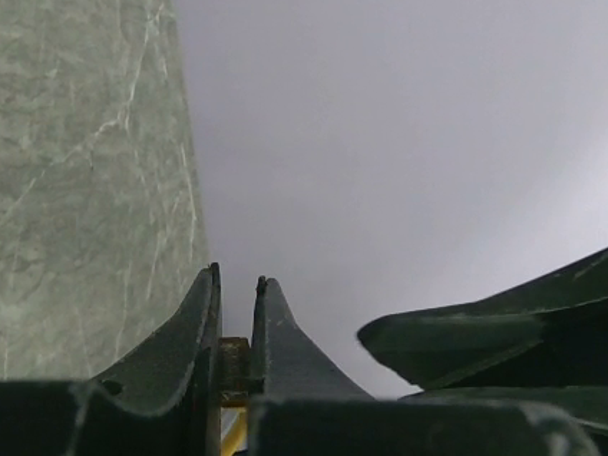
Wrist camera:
How much distance separates the camera from pixel (261, 105)? Roughly is fine.
Answer: In camera coordinates, pixel (261, 105) has a depth of 75 cm.
What is the depth value of pixel (263, 188)? Roughly is fine.
Answer: The z-distance from the camera to pixel (263, 188) is 76 cm.
Estimate the distance between the camera and pixel (498, 286). Roughly is fine.
Answer: In camera coordinates, pixel (498, 286) has a depth of 72 cm.
How far does pixel (423, 48) lie from the point of view of this shot? Roughly is fine.
Answer: Pixel (423, 48) has a depth from the camera of 71 cm.
Judging from the image, how far is pixel (210, 298) from pixel (261, 105)? Roughly is fine.
Answer: The direct distance between pixel (210, 298) and pixel (261, 105) works out to 66 cm.
How far off is pixel (263, 188) from pixel (159, 144)? Roughly is fine.
Answer: Pixel (159, 144) and pixel (263, 188) sit about 17 cm from each other.
which one is more distant pixel (159, 144) or pixel (210, 298)
Answer: Of pixel (159, 144) and pixel (210, 298), the one farther from the camera is pixel (159, 144).
Tell me the distance between the camera and pixel (192, 102). Roughly is fine.
Answer: The photo places pixel (192, 102) at a depth of 77 cm.
